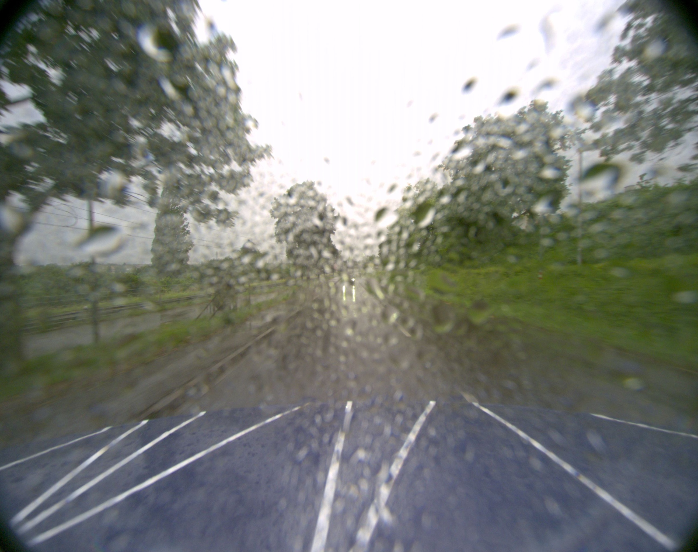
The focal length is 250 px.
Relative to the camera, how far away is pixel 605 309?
5.99 m

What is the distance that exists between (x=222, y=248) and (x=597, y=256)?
18493mm

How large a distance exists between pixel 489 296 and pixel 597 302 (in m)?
4.16

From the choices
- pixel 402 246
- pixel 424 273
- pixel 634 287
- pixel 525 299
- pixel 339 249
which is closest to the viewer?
pixel 634 287

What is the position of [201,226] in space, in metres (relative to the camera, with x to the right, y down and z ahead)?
(-4.22, -1.49, 6.97)

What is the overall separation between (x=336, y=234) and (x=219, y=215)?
2491 cm

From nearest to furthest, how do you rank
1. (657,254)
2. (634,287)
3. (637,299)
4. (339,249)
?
(637,299)
(634,287)
(657,254)
(339,249)

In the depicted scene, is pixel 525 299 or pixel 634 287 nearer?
pixel 634 287

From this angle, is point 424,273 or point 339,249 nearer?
point 424,273

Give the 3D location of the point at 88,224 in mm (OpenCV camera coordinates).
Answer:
(-7460, -1536, 6977)

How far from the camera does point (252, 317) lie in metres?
9.11

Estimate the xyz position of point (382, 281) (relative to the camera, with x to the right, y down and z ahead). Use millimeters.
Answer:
(5198, 421, 40044)

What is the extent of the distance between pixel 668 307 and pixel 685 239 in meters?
9.92

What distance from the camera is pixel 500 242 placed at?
86.3 ft

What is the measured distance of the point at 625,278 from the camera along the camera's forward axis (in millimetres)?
7353

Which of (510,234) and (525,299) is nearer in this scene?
(525,299)

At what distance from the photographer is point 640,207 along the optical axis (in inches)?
560

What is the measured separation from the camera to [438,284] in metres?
17.5

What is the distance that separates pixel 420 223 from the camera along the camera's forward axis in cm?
4602

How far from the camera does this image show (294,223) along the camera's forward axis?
28.3 meters

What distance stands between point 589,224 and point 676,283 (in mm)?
13413

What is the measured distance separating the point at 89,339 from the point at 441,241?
108 ft

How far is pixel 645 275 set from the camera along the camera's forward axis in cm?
685
